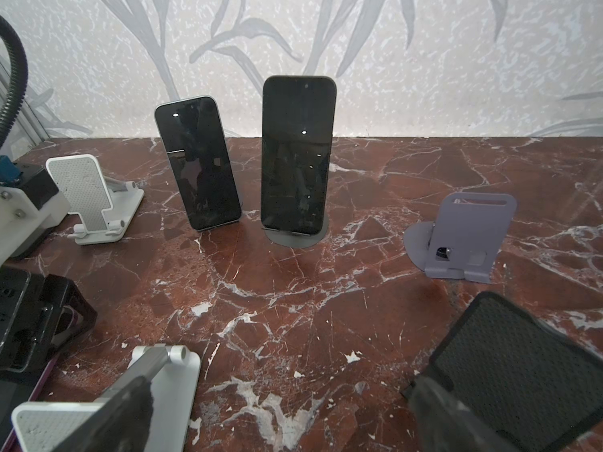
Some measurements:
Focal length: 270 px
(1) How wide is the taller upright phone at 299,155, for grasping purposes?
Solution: 7.0 cm
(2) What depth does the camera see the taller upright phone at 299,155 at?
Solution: 27.5 cm
